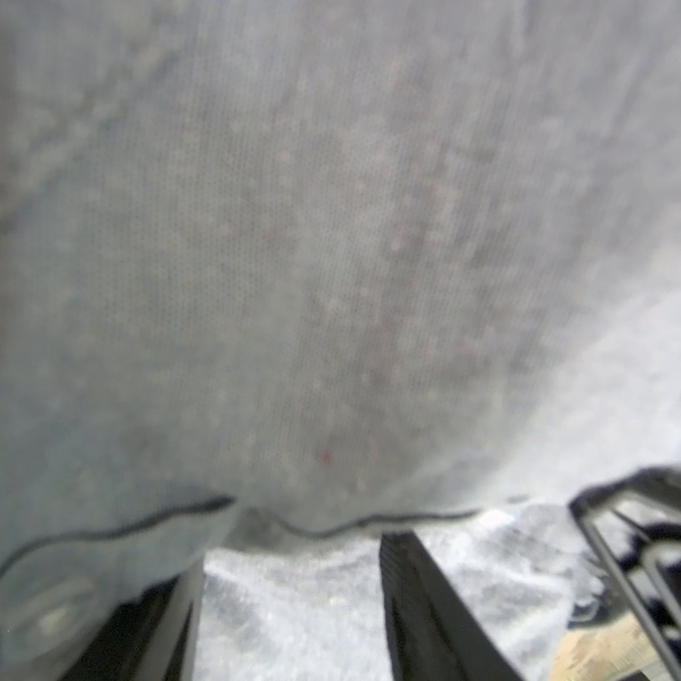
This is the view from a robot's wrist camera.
Could you work out the full three-part move from my fingertips to the gray cloth at [187, 143]?
a: left: 1.3cm; up: 8.1cm; back: 0.2cm
b: left: 1.3cm; down: 8.1cm; back: 0.2cm
a
